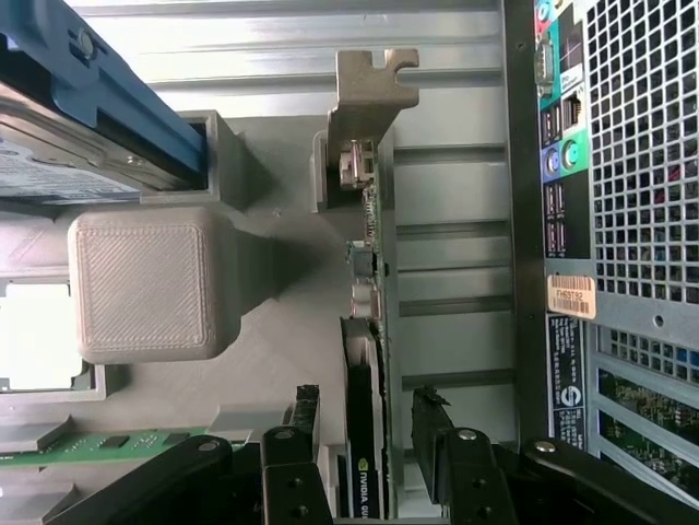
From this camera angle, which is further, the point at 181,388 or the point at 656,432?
the point at 181,388

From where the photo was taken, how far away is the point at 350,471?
0.487 ft

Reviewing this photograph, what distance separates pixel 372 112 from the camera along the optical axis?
0.346 ft

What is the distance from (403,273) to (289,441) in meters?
0.139

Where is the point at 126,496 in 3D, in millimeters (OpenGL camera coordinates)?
(-40, -41, -77)

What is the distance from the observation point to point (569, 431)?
0.703ft

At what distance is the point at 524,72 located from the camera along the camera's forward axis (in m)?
0.207

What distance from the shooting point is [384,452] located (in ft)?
0.479

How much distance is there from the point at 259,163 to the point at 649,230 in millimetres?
170

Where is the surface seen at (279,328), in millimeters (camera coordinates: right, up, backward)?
(-36, -31, -222)

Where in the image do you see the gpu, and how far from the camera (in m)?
(365, 405), 0.145 m

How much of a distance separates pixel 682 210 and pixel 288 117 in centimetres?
17.0

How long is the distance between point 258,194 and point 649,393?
0.194 meters

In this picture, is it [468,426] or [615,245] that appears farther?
[468,426]

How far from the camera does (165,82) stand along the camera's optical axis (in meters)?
0.221

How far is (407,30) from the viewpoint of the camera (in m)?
0.224

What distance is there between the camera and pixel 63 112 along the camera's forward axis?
0.295 ft
